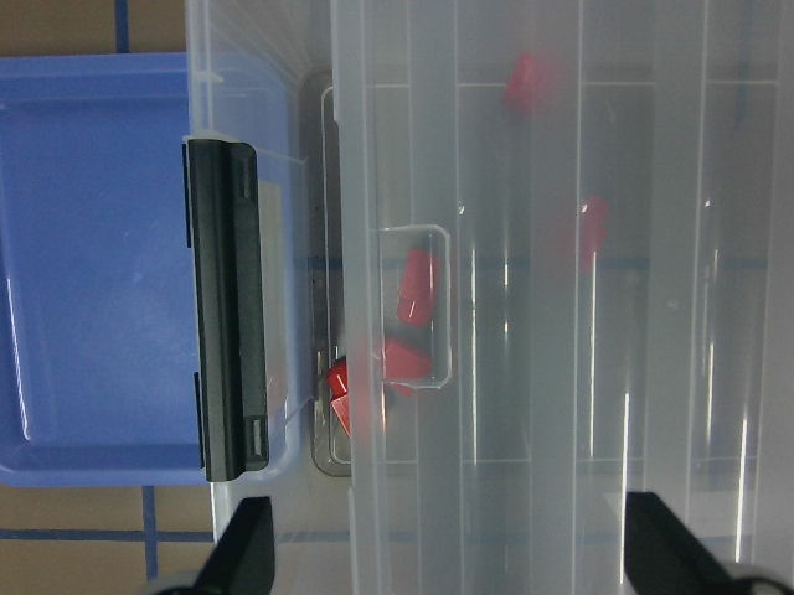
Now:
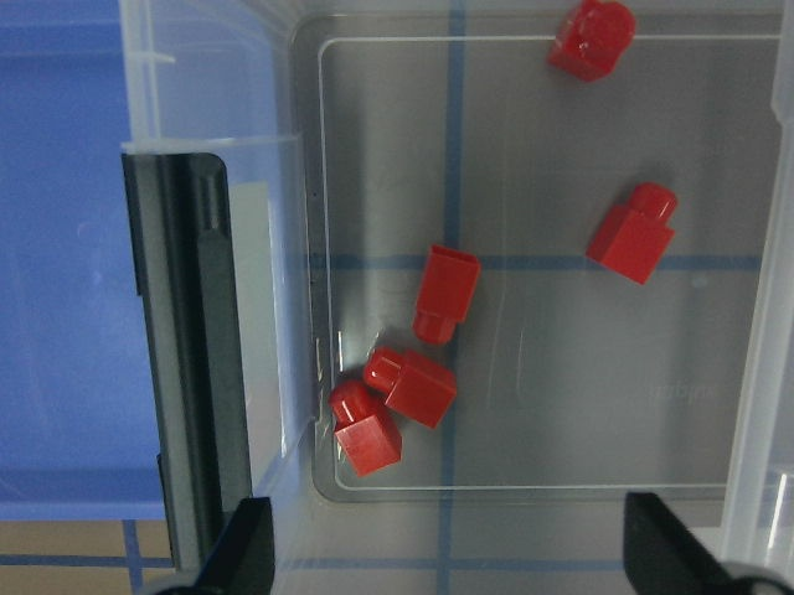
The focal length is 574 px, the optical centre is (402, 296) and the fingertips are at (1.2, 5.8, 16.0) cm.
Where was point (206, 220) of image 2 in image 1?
[241, 190]
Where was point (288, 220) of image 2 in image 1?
[295, 222]
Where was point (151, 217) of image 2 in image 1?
[205, 182]
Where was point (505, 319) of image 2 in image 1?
[470, 309]
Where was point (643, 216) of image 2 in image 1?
[575, 222]
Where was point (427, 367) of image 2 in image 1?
[407, 345]
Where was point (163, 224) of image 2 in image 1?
[212, 188]
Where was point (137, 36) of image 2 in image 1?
[199, 60]
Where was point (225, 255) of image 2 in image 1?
[253, 218]
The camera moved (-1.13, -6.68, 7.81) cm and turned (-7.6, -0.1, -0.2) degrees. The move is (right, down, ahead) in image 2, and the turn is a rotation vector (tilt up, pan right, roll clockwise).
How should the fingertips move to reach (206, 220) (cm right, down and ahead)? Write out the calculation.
In image 1: (241, 190)
Lens distortion: small
Without the rotation = (241, 190) rotated by (7.6, 0.1, 0.2) degrees = (237, 108)
Disparity in y = 108 - 220 = -112 px
Pixels from centre = 108 - 296 = -188 px
Depth = (focal length * move down - pixels from centre * move ahead) / disparity = (574 * (-6.68) - (-188) * 7.81) / (-112) = (-3834.32 - (-1468.28)) / (-112) = -2366.04 / (-112) = 21.1 cm
Right of the camera = (x - centre x) * depth / focal length = (206 - 402) * 21.1 / 574 = -7.2 cm
Down from the camera = (y - centre y) * depth / focal length = (220 - 296) * 21.1 / 574 = -2.8 cm
From the fingertips = (right, down, depth) - fingertips = (-7.2, -2.8, 21.1) - (1.2, 5.8, 16.0) = (-8.4, -8.6, 5.1) cm
Between the fingers? no
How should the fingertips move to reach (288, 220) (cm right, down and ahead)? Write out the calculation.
In image 1: (295, 222)
Lens distortion: small
Without the rotation = (295, 222) rotated by (7.6, 0.1, 0.2) degrees = (294, 142)
Disparity in y = 142 - 220 = -78 px
Pixels from centre = 142 - 296 = -154 px
Depth = (focal length * move down - pixels from centre * move ahead) / disparity = (574 * (-6.68) - (-154) * 7.81) / (-78) = (-3834.32 - (-1202.74)) / (-78) = -2631.58 / (-78) = 33.7 cm
Right of the camera = (x - centre x) * depth / focal length = (288 - 402) * 33.7 / 574 = -6.7 cm
Down from the camera = (y - centre y) * depth / focal length = (220 - 296) * 33.7 / 574 = -4.5 cm
From the fingertips = (right, down, depth) - fingertips = (-6.7, -4.5, 33.7) - (1.2, 5.8, 16.0) = (-7.9, -10.3, 17.7) cm
Between the fingers? no
